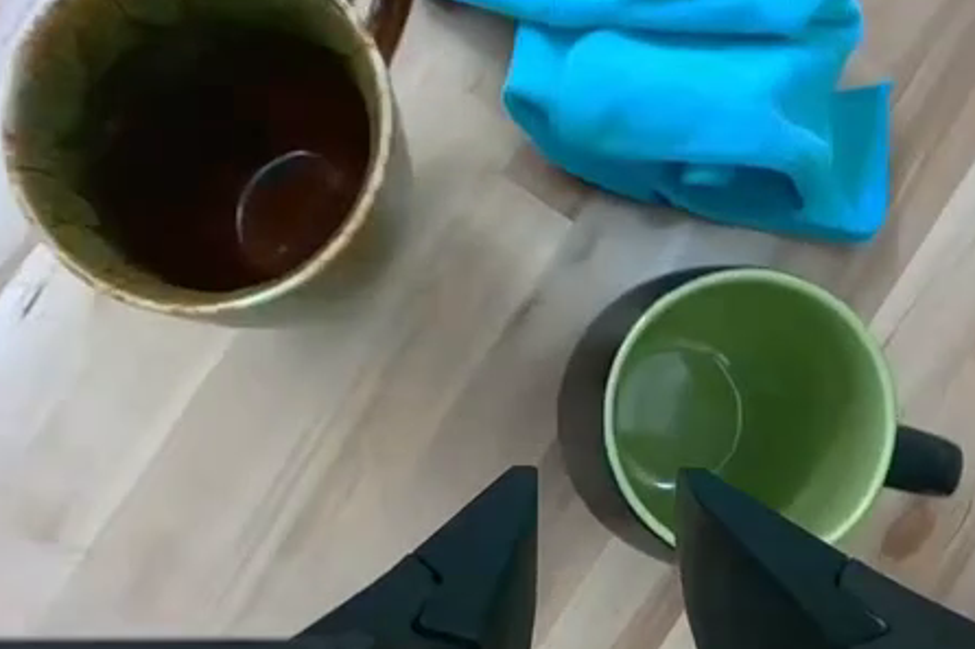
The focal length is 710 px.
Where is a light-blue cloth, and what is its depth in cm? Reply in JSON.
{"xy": [700, 79], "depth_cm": 26.5}
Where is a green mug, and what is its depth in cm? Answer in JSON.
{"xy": [746, 409], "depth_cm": 29.4}
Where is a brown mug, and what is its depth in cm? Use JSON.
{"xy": [200, 132], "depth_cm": 25.5}
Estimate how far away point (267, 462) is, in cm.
29.8
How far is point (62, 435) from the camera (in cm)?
29.3
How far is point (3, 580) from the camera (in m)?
0.29
